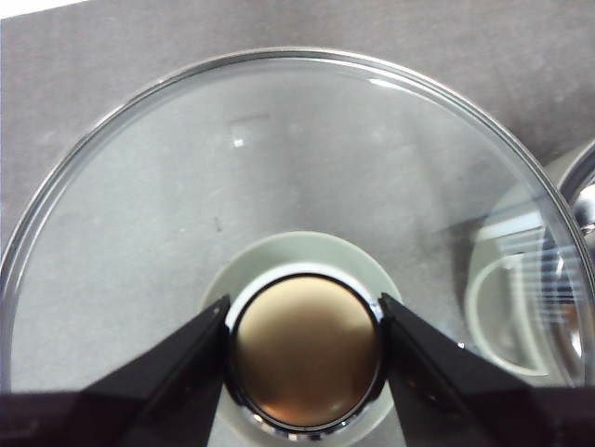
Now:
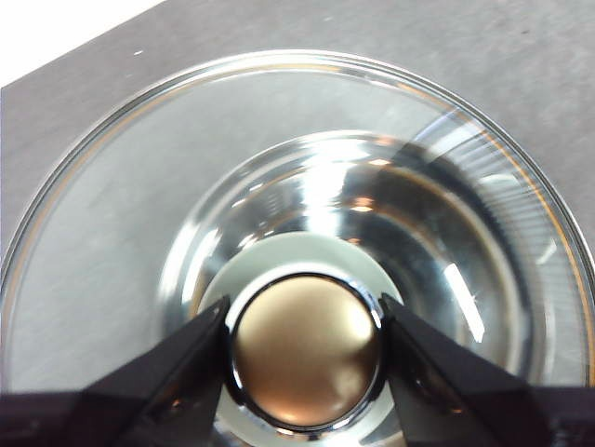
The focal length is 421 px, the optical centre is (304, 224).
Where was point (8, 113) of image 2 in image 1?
out of view
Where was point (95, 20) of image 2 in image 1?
out of view
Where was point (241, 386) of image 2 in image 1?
moved
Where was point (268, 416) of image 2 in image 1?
moved
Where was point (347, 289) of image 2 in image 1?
moved
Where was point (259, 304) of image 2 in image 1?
moved
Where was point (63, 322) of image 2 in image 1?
[312, 199]
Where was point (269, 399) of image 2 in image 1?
moved
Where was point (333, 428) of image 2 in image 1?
moved
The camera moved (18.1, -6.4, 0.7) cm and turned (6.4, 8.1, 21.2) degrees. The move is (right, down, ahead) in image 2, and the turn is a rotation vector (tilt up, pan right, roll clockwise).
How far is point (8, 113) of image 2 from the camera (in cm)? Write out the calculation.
Match in image 1: out of view, so can't triangulate
Depth by eye ≈ 48.1 cm
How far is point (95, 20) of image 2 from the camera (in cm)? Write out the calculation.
Match in image 1: out of view, so can't triangulate
Depth by eye ≈ 48.6 cm
